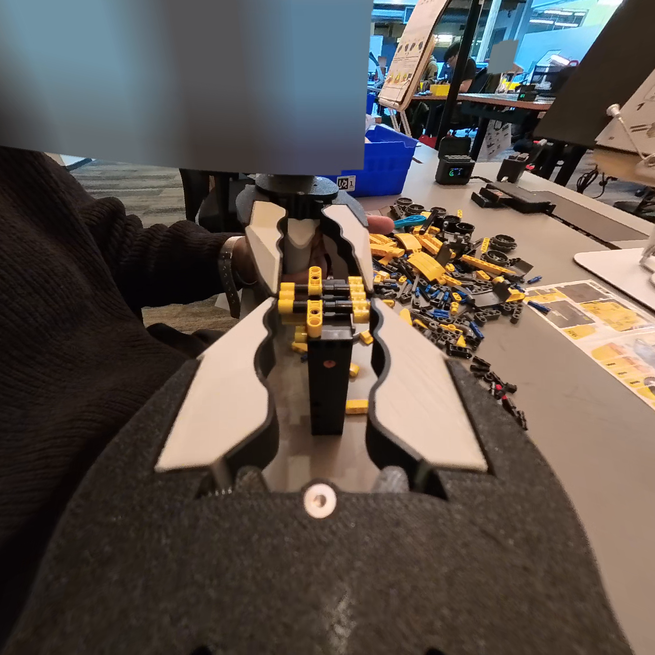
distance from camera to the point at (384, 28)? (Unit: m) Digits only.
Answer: 4.839
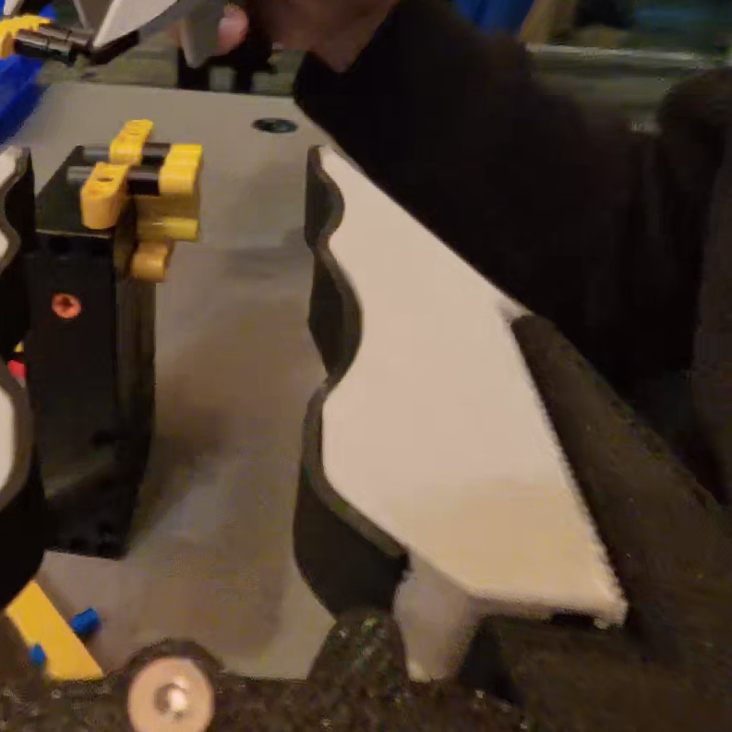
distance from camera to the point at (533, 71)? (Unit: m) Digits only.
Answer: 0.359
